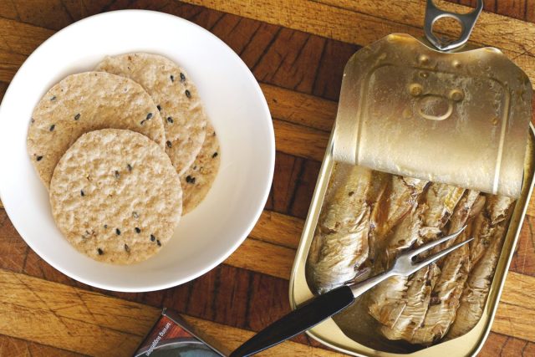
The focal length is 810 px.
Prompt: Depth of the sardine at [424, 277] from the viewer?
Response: I'd say 26.9 cm.

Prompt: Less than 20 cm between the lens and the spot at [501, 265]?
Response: No

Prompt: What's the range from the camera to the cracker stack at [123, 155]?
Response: Depth: 25.5 cm.

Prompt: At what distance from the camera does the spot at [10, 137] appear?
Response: The camera is 25.4 cm from the spot at [10, 137].

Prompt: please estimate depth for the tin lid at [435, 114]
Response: Roughly 25.6 cm from the viewpoint.

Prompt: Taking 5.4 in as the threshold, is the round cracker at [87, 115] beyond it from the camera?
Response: Yes

